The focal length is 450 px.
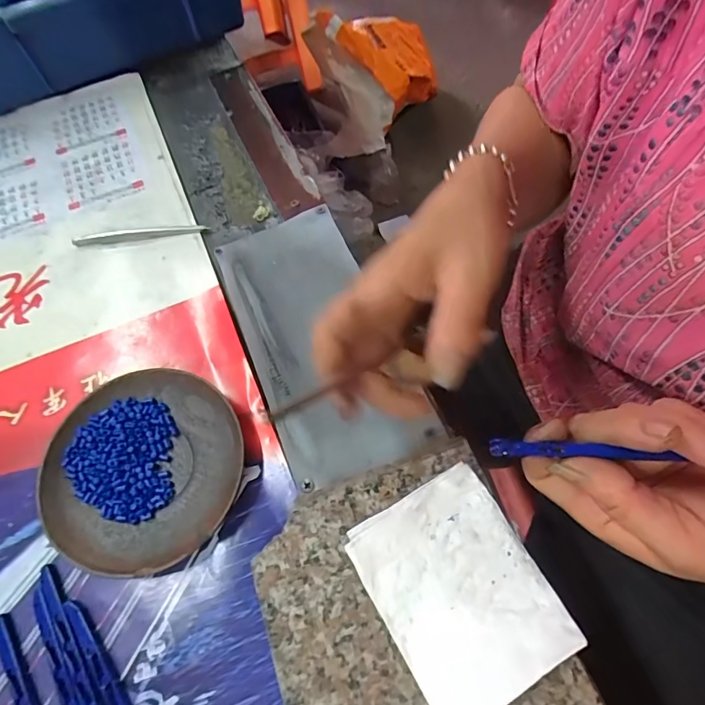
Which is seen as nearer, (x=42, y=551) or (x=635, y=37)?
(x=635, y=37)

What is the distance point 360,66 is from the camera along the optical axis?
120.3 centimetres

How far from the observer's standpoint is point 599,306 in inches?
11.57

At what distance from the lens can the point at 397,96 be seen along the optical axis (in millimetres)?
1092

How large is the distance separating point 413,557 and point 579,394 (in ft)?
0.702

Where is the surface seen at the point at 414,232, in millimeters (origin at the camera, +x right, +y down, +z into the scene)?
(31, -59, 225)

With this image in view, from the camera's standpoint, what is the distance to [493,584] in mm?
222

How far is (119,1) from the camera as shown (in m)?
0.403

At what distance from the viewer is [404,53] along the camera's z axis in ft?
3.645

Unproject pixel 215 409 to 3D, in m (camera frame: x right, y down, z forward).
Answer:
(-0.084, 0.035, 0.281)

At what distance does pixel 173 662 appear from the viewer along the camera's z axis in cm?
23.4

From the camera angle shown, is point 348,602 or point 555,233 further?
point 555,233

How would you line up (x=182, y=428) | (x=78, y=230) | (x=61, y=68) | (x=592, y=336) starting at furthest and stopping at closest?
(x=61, y=68)
(x=78, y=230)
(x=592, y=336)
(x=182, y=428)

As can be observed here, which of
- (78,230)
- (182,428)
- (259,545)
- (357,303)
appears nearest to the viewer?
(357,303)

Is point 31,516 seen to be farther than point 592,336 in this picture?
No

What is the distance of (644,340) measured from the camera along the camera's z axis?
0.896 ft

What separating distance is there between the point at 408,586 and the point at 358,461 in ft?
0.230

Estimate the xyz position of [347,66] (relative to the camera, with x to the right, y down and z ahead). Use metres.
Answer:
(-0.012, -0.759, 1.209)

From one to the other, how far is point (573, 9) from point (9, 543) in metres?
0.452

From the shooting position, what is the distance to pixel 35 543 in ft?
0.855

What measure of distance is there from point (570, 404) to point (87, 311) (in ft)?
1.230

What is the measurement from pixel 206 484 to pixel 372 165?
3.676 ft

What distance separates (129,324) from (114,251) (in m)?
0.070
